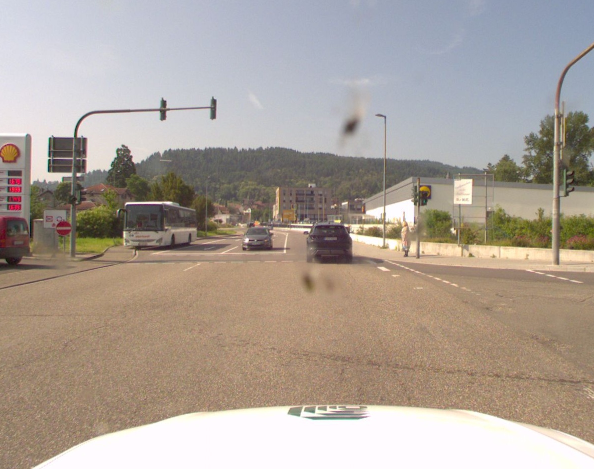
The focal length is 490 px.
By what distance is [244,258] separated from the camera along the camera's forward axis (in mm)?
22806

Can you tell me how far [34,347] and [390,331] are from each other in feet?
15.5

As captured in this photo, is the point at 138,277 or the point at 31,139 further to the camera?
the point at 31,139

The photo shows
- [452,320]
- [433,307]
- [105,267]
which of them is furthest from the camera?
[105,267]

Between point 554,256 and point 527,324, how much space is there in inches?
368

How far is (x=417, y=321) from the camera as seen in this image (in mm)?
7719

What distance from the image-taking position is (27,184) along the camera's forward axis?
833 inches

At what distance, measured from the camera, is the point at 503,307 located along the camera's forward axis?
29.6 ft

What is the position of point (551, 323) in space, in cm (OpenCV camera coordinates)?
(394, 135, 738)

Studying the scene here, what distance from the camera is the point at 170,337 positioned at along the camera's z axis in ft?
22.4

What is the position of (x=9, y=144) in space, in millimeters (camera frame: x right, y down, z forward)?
(-11930, -3714, 20858)

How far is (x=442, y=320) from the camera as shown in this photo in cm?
780

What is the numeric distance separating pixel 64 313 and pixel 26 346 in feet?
8.49

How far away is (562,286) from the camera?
1110 cm

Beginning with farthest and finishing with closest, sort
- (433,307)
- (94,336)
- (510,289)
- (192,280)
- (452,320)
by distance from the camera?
(192,280) > (510,289) > (433,307) > (452,320) > (94,336)

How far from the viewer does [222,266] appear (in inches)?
719

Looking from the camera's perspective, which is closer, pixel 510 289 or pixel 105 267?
pixel 510 289

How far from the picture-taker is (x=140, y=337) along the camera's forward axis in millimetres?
6896

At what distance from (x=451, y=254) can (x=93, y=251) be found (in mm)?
17256

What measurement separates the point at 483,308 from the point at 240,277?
25.1 ft

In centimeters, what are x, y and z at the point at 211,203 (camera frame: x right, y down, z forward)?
(-1290, -481, 7537)

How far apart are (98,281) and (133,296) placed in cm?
380
